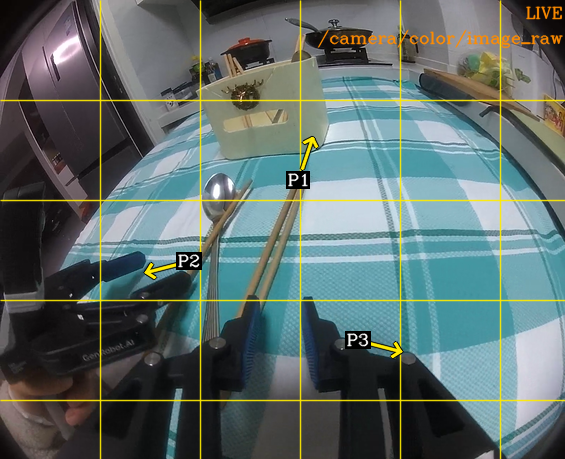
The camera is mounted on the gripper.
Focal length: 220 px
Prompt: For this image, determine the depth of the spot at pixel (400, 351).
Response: 10.2 centimetres

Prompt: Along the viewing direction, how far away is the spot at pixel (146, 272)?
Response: 19.9 centimetres

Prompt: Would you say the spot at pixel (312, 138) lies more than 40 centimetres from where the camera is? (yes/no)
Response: No

